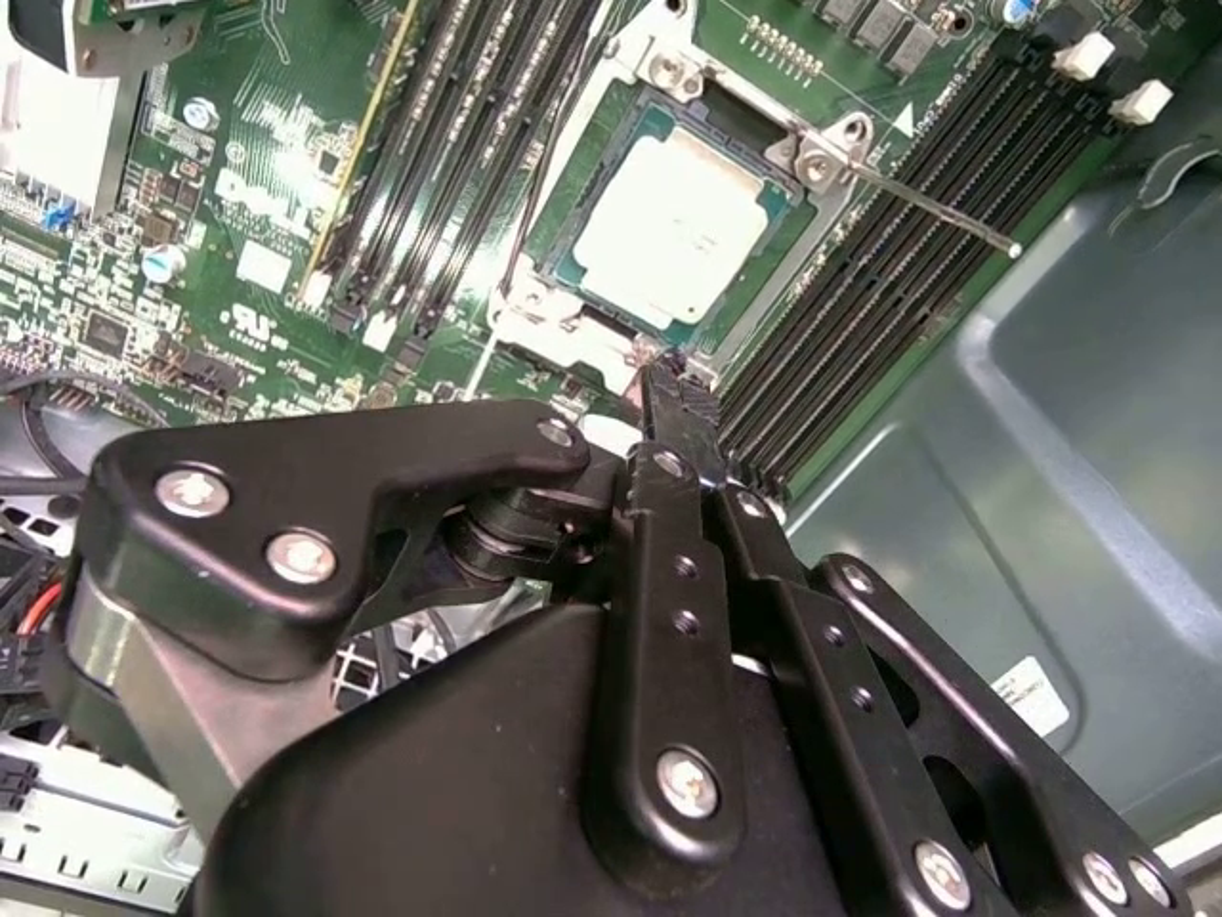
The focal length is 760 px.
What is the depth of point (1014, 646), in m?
0.164
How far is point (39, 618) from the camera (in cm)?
20.5
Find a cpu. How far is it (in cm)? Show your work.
Pixel: (686, 228)
Endpoints: (618, 306), (722, 155)
Apparent size = √((722 − 618)² + (306 − 155)²) = 183 px
Actual size ≈ 4.9 cm
Distance from the camera = focal length × actual size / apparent size = 760 × 4.9 / 183 = 20.3 cm
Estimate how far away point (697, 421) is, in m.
0.153
